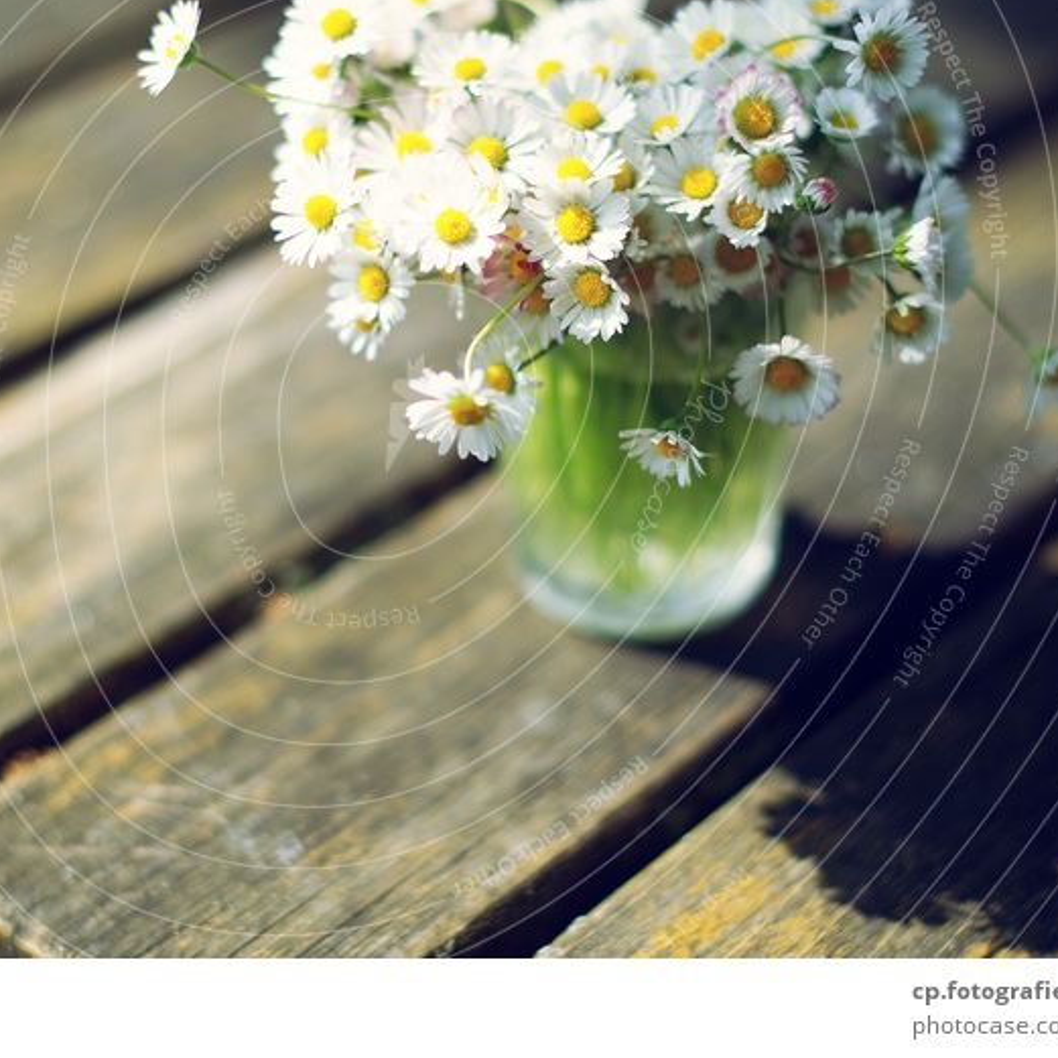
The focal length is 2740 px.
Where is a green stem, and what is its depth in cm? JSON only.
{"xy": [275, 94], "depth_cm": 53.7}
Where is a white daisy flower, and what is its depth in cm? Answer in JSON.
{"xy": [455, 212], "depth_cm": 50.6}
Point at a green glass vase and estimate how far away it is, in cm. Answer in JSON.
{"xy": [634, 512], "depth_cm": 58.2}
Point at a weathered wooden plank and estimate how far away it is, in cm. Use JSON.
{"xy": [334, 772], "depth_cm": 57.2}
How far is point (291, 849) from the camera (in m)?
0.555
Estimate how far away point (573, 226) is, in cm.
50.3
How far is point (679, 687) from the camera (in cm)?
58.4
